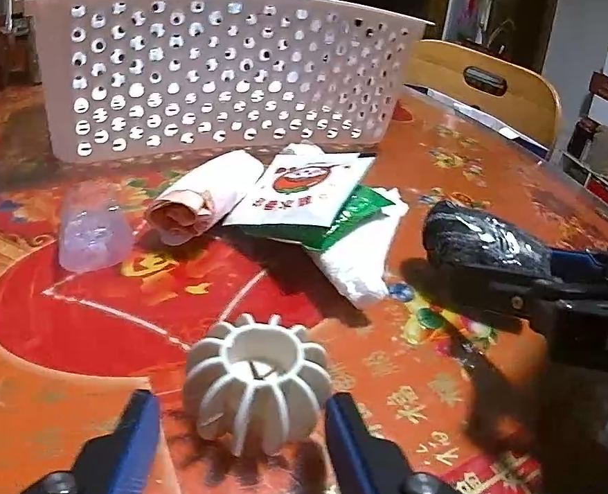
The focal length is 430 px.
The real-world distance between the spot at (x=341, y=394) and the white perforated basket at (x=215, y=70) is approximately 21.0 centimetres.
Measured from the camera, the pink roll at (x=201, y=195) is 18.6 centimetres away.
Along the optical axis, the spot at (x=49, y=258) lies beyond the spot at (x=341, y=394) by 6.5 centimetres.
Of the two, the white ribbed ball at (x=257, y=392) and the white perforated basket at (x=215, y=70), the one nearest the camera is the white ribbed ball.
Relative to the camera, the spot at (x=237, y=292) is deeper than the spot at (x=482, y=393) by 2.5 centimetres.
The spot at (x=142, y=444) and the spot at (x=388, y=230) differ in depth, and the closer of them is the spot at (x=142, y=444).
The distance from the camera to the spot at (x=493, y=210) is 30.7 centimetres.
